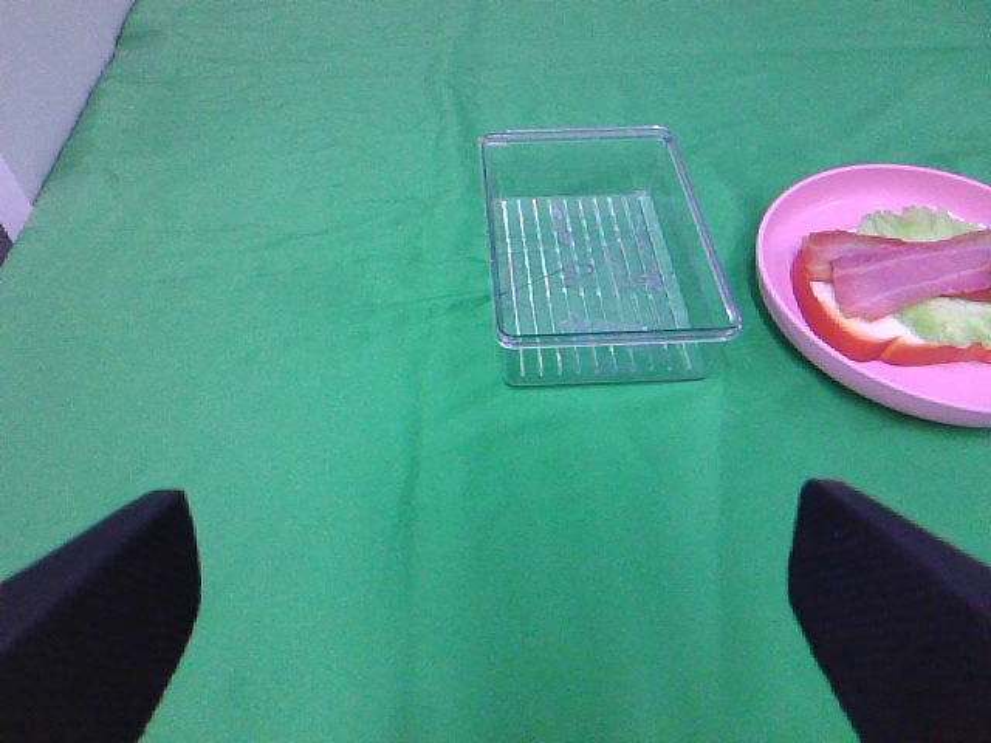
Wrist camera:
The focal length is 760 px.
**Question:** In this wrist-cam shot, is the plate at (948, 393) on the left or the right side of the fingers?
(1) left
(2) right
**Answer:** 2

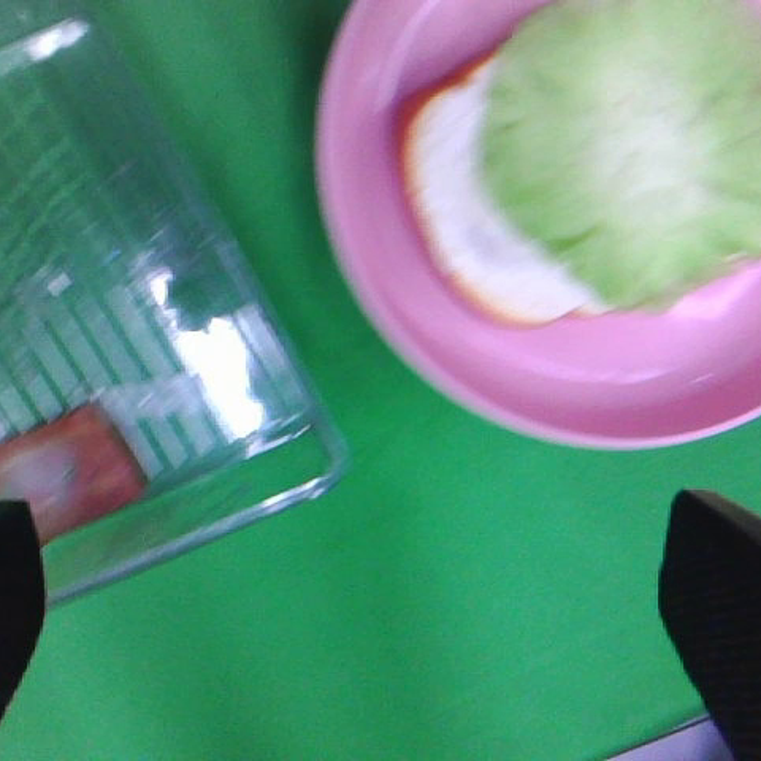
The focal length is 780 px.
**Question:** In this wrist-cam shot, is the pink plate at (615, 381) on the left or the right side of the fingers?
(1) left
(2) right
**Answer:** 2

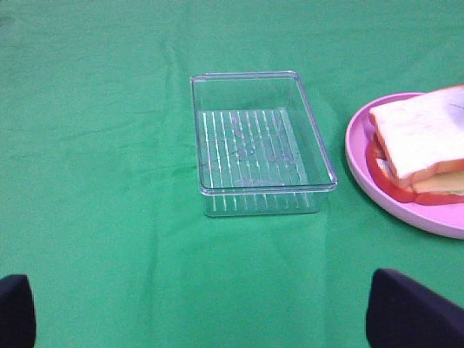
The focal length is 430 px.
**Question:** In this wrist-cam shot, is the sandwich on the left or the right side of the fingers?
(1) left
(2) right
**Answer:** 2

